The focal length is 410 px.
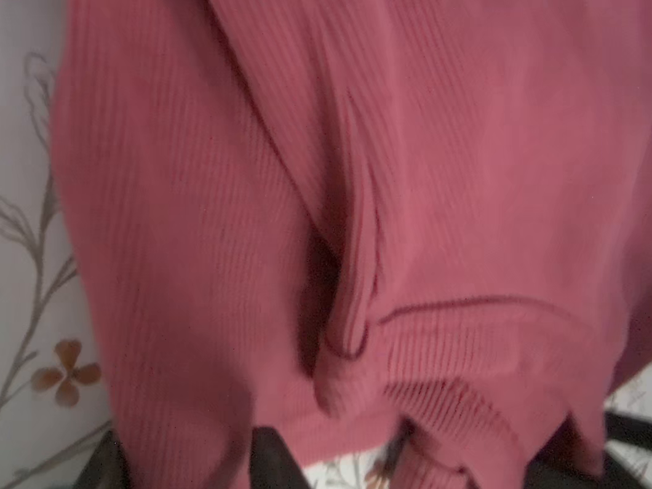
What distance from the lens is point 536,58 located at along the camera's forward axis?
0.429 ft

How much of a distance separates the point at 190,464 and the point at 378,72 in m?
0.089

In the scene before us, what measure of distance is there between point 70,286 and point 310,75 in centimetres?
6.5

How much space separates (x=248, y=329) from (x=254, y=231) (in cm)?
2.3

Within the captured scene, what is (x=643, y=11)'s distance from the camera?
6.74 inches

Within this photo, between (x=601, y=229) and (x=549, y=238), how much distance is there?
25 mm

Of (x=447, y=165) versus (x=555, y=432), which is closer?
(x=447, y=165)

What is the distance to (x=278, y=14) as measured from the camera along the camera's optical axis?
0.263ft

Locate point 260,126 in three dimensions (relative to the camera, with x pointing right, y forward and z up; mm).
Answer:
(-15, 92, 25)

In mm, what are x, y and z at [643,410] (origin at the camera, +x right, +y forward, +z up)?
(158, 288, -80)

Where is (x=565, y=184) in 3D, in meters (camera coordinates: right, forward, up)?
(0.068, 0.152, 0.018)

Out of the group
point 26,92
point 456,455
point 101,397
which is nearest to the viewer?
point 26,92

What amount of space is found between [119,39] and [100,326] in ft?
0.179

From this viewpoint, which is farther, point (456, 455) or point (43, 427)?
point (456, 455)

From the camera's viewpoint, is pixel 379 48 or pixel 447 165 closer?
pixel 379 48

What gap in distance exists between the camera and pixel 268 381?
4.28 inches

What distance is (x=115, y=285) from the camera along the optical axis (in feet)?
0.256

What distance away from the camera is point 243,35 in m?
0.079

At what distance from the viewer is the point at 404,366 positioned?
126 mm

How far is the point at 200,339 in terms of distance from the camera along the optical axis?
0.300 feet

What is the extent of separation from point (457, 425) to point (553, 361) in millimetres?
40

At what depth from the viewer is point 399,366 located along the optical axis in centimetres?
12.6

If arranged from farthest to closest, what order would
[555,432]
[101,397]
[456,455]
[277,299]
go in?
[555,432]
[456,455]
[277,299]
[101,397]
